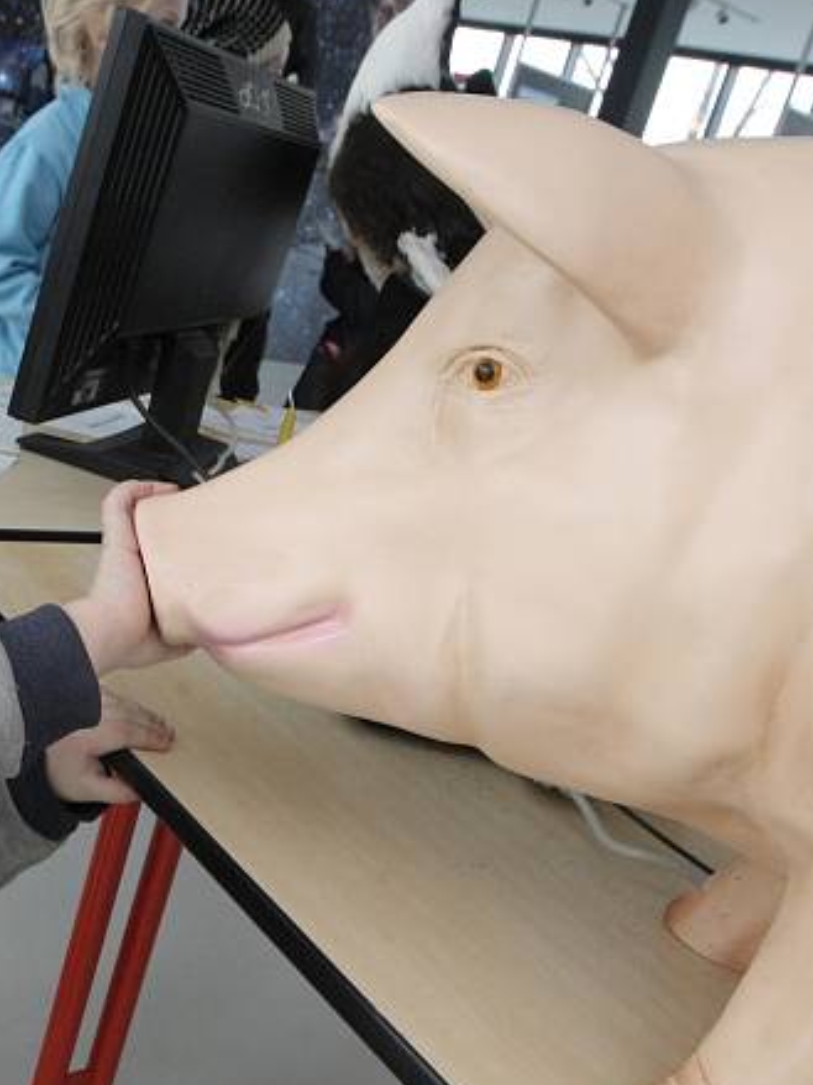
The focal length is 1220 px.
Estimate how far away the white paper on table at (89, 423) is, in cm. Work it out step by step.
Opposite edges: (35, 429), (133, 405)
Real size: about 14.3 cm
Size in the image = sqrt((133 - 35)^2 + (429 - 405)^2) = 101 px
Distance from the camera = focal length * real size / size in the image = 1220 * 14.3 / 101 = 172.7 cm
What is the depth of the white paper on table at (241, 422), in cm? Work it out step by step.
Opposite edges: (202, 424), (291, 434)
Real size: about 14.2 cm
Size in the image = sqrt((291 - 202)^2 + (434 - 424)^2) = 90 px
Distance from the camera = focal length * real size / size in the image = 1220 * 14.2 / 90 = 192.5 cm
